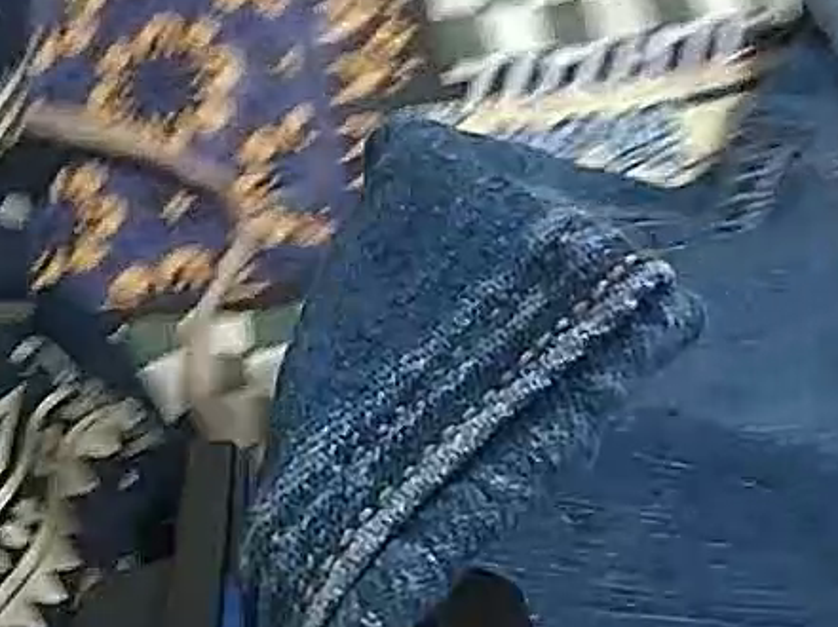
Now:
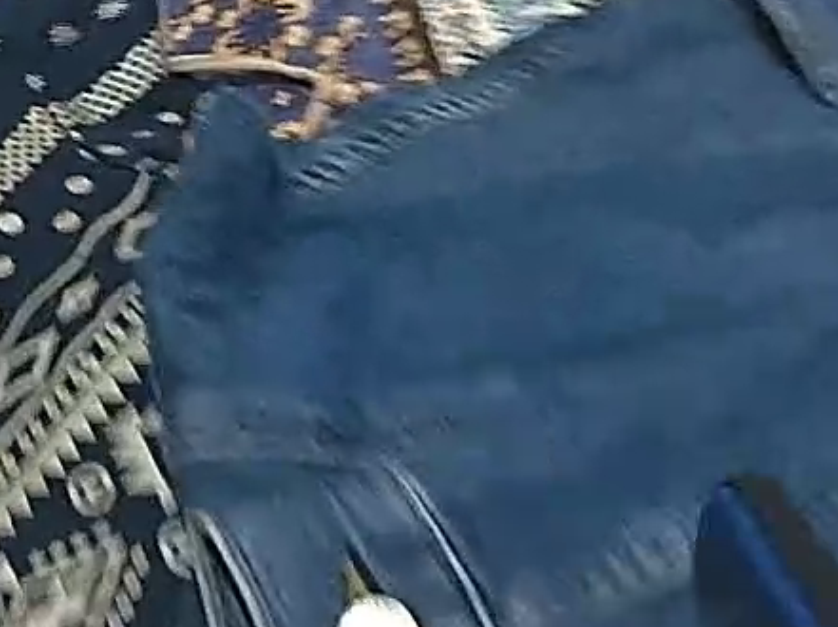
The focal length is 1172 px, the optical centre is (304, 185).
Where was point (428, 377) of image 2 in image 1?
out of view
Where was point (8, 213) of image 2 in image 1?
out of view
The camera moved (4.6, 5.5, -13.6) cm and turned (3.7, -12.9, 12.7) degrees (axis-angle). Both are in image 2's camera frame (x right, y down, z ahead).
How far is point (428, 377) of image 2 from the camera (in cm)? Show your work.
Same point in image 1: out of view, so can't triangulate
Depth ≈ 27.0 cm
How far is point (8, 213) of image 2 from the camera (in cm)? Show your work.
Same point in image 1: out of view, so can't triangulate
Depth ≈ 35.3 cm
